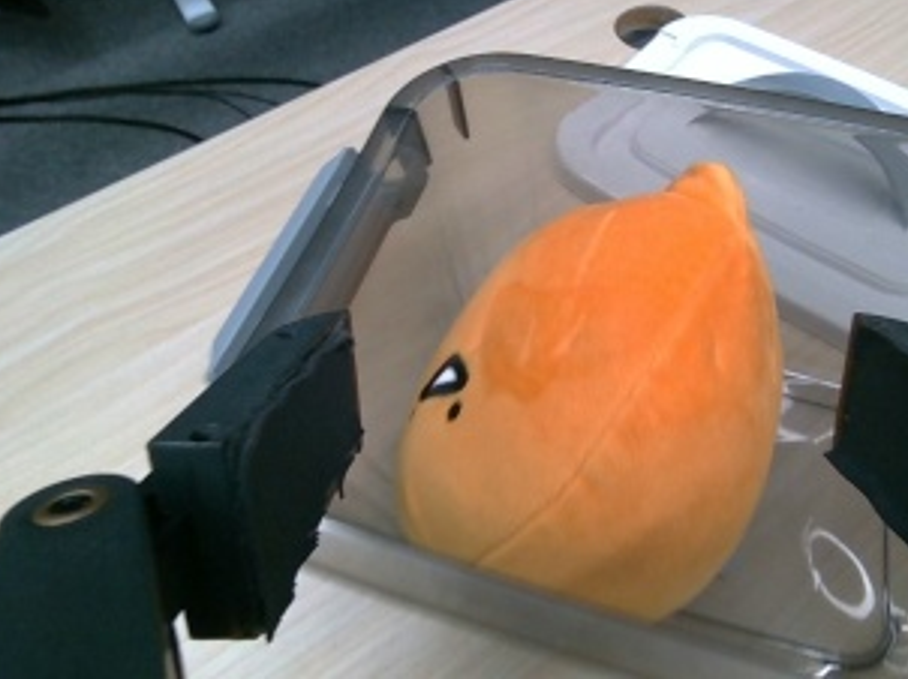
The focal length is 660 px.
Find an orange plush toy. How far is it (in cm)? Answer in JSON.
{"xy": [590, 431], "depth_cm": 15.8}
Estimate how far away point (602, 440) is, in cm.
15.7
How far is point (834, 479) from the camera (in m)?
0.267
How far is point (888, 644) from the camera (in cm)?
23.6
